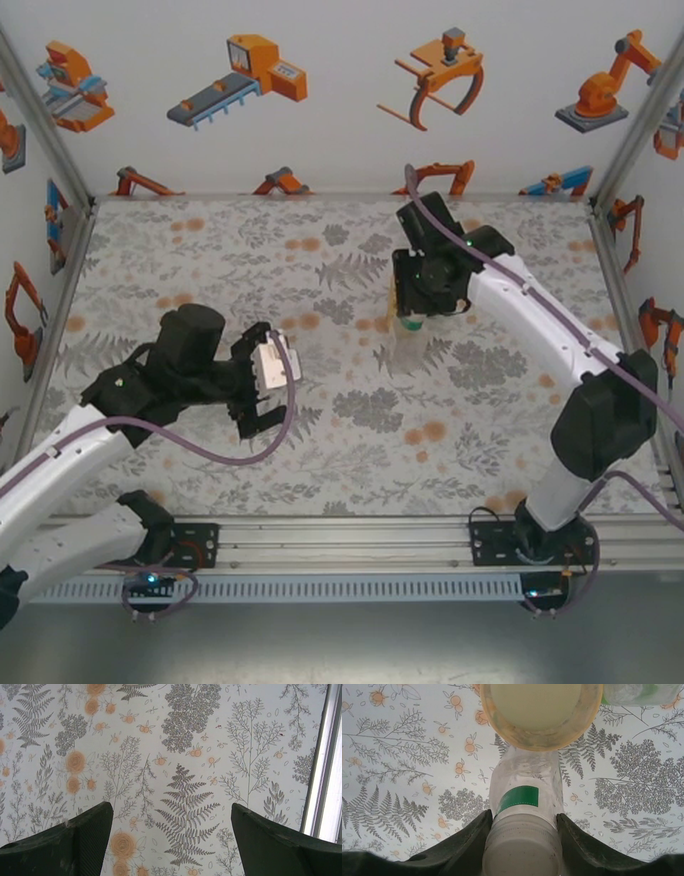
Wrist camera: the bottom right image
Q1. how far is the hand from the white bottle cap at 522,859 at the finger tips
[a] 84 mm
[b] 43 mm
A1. b

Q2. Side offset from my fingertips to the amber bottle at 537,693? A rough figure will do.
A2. 5 mm to the right.

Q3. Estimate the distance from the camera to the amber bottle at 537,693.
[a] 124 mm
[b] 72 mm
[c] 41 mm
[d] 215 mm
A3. b

